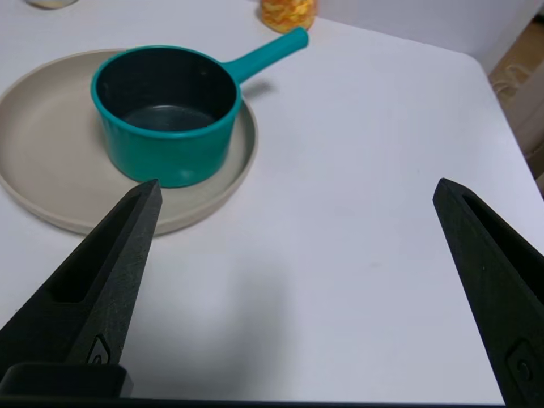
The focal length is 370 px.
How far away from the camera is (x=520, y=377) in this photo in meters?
0.08

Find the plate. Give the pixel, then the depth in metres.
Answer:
(41, 153), 0.295 metres

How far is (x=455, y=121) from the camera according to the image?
0.46m

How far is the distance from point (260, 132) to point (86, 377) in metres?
0.33

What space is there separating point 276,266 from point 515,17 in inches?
21.07

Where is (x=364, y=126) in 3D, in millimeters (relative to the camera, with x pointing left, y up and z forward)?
(-103, 86, 414)

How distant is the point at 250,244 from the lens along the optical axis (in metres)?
0.29

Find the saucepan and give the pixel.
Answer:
(171, 113)

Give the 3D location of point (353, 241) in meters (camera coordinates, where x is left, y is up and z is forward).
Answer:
(-0.069, -0.032, 0.315)

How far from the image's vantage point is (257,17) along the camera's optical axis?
0.52 meters

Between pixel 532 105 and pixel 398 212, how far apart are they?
1300mm

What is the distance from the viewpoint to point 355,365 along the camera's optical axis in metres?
0.25

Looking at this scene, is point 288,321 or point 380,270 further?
point 380,270

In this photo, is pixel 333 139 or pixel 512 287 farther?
pixel 333 139

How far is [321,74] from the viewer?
46.0 cm

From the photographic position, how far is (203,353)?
23.5 centimetres

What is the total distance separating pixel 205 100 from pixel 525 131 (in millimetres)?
1357

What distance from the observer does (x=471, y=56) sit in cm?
58.3

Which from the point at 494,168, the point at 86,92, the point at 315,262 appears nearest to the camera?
the point at 315,262
